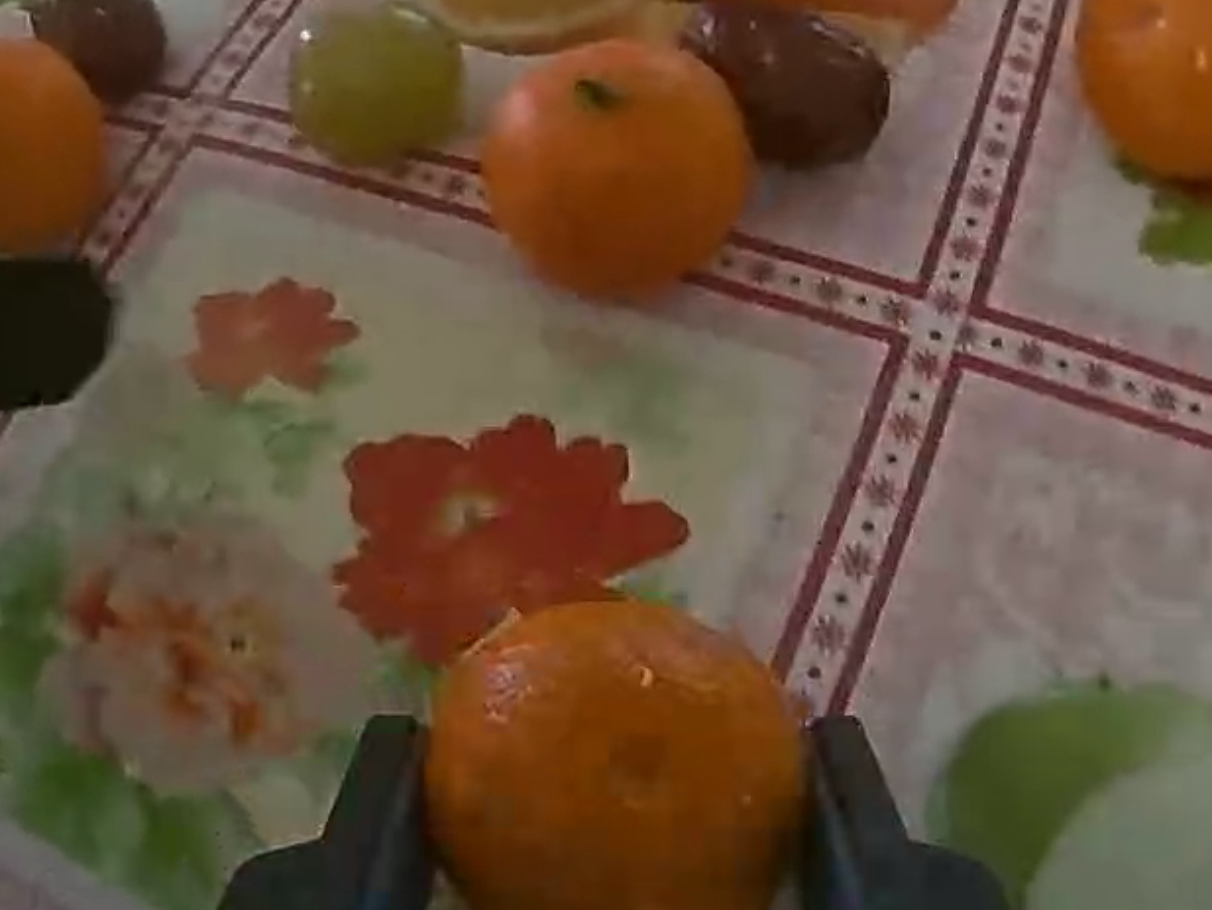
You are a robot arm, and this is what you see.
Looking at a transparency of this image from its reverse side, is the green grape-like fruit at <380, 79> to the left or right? right
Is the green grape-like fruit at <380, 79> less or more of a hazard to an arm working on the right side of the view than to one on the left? less
